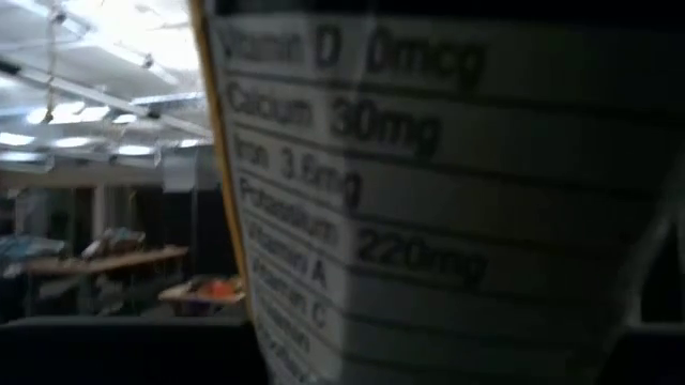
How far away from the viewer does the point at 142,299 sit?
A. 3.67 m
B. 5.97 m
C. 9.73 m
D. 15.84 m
A
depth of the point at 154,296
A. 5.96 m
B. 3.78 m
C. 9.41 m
B
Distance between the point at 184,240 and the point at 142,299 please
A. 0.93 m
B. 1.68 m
A
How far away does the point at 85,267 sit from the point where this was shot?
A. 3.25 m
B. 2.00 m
A
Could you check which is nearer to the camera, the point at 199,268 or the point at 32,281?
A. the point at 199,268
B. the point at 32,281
B
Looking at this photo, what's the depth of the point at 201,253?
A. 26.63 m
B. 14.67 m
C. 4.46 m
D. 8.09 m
C
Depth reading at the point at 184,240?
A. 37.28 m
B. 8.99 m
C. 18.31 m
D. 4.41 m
D
